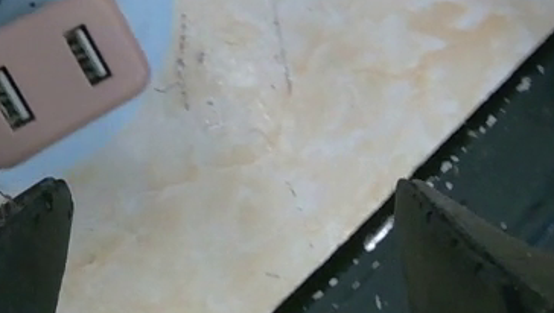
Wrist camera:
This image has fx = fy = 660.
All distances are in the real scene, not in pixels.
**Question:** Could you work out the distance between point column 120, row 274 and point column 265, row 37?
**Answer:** 9.6 centimeters

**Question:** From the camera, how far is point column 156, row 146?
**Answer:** 22.1 centimeters

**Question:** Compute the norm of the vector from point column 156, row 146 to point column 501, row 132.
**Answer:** 15.4 centimeters

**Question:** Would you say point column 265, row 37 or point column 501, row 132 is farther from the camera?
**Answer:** point column 501, row 132

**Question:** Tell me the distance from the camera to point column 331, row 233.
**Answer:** 25.9 centimeters

